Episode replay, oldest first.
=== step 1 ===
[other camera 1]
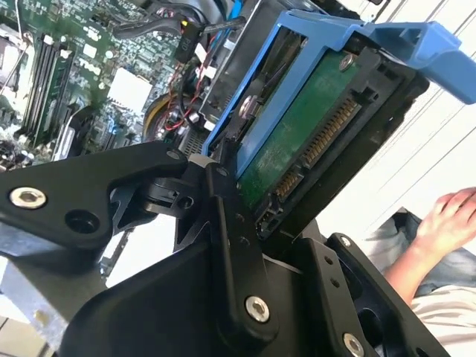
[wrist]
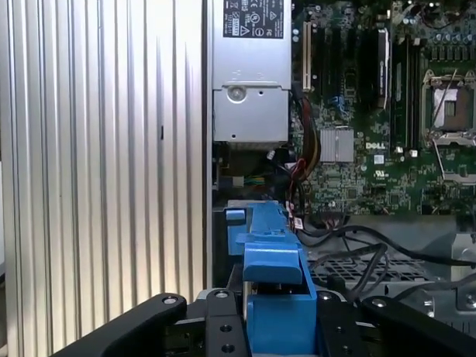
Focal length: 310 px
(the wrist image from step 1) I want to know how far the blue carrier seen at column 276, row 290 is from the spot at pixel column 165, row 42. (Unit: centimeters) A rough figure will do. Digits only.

40

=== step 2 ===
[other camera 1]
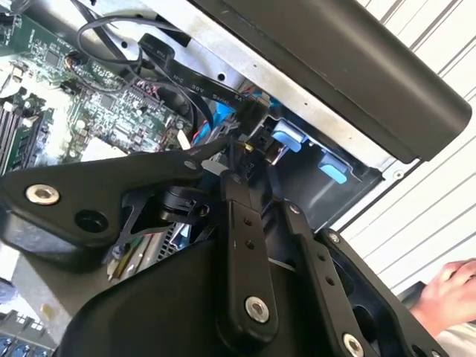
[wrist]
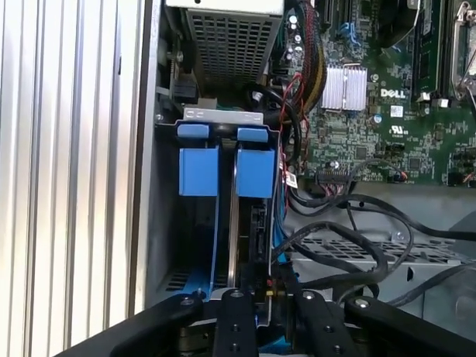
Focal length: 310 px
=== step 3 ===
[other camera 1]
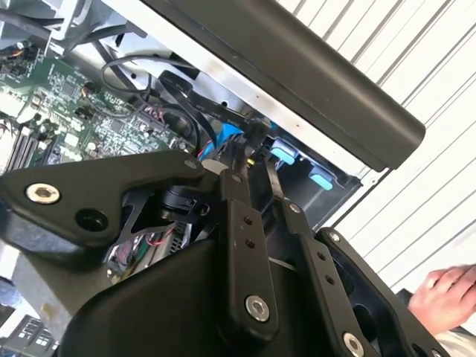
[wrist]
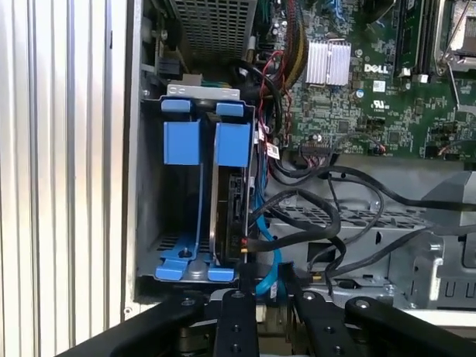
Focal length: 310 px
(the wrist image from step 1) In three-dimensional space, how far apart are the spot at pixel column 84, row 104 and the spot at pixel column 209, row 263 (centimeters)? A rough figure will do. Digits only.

30

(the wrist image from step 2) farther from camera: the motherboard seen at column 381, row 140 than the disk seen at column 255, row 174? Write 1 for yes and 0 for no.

1

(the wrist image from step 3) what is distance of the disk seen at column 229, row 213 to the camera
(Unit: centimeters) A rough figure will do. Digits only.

20

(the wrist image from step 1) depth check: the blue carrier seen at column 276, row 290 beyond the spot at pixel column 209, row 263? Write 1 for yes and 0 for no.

0

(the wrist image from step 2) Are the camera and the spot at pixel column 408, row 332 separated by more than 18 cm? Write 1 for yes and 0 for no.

0

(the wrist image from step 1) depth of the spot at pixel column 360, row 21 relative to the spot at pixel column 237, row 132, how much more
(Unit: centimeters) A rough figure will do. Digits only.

14

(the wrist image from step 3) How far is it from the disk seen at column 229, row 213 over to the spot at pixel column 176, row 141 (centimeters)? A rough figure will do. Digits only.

6

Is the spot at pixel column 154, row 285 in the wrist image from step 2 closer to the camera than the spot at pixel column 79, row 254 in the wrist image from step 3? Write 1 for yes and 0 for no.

1

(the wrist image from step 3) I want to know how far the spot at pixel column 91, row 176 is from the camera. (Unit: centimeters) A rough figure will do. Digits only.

34

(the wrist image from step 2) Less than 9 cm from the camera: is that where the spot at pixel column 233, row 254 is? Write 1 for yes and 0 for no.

0

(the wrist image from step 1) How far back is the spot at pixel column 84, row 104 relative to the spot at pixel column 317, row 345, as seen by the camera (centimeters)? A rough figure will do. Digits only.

32

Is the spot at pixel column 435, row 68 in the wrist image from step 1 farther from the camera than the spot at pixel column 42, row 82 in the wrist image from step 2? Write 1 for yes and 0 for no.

1

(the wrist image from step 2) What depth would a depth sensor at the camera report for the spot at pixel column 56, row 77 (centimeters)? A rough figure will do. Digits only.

32

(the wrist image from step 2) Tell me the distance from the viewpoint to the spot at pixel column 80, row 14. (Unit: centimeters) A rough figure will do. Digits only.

32

